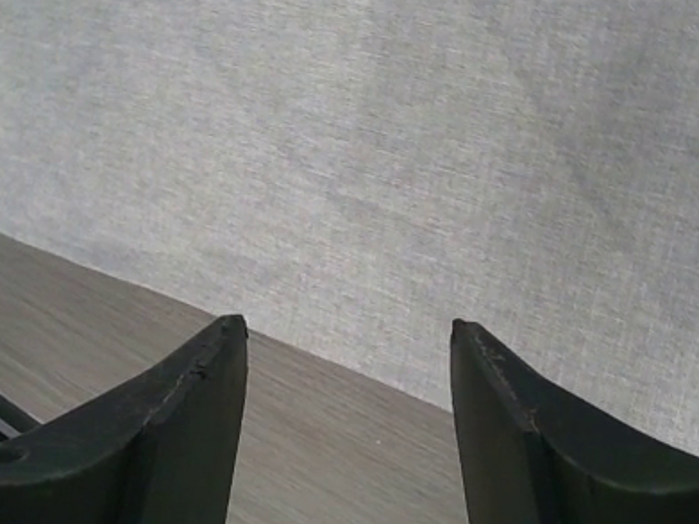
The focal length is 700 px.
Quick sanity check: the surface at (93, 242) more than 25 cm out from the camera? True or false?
true
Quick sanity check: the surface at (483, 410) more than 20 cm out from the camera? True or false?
false
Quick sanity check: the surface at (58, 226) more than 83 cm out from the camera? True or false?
false
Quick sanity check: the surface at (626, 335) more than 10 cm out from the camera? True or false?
true
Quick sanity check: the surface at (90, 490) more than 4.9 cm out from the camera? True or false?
true
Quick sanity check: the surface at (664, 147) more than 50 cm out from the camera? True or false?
false
